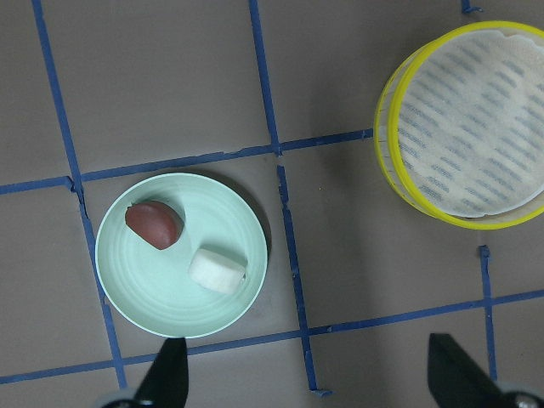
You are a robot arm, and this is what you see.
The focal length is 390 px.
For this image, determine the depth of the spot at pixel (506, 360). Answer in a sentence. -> The spot at pixel (506, 360) is at a depth of 53.1 centimeters.
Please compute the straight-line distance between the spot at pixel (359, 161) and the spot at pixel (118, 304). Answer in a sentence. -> In the real scene, the spot at pixel (359, 161) and the spot at pixel (118, 304) are separated by 34.2 centimeters, point to point.
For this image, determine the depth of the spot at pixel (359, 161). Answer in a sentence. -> The distance between the lens and the spot at pixel (359, 161) is 48.6 centimeters.
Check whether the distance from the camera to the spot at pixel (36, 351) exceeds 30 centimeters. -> yes
